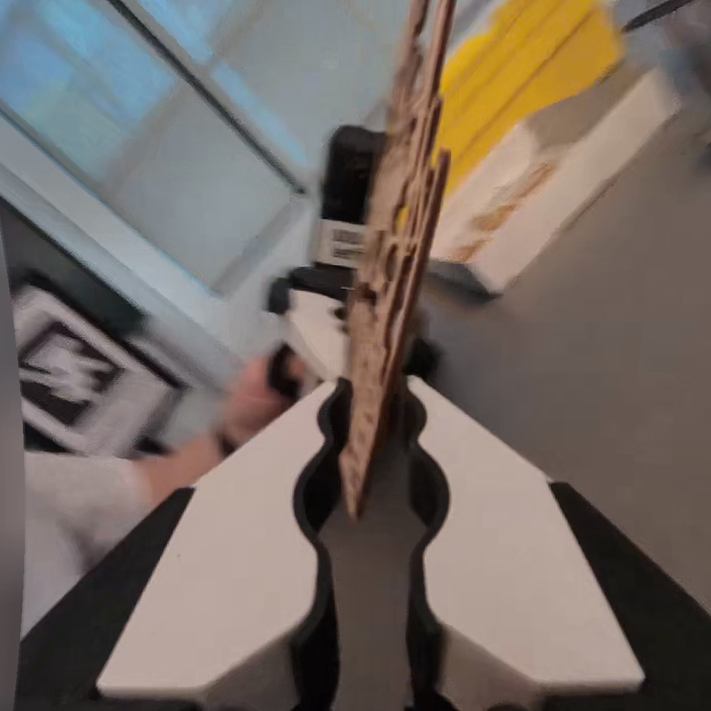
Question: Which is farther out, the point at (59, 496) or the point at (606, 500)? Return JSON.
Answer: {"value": "point at (59, 496)"}

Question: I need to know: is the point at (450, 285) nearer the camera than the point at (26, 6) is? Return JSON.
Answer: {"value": true}

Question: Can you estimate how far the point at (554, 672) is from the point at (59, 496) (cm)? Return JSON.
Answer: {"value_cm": 44.9}

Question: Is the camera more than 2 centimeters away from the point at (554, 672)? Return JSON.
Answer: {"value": true}

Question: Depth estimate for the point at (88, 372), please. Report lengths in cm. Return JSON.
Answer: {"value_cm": 90.0}

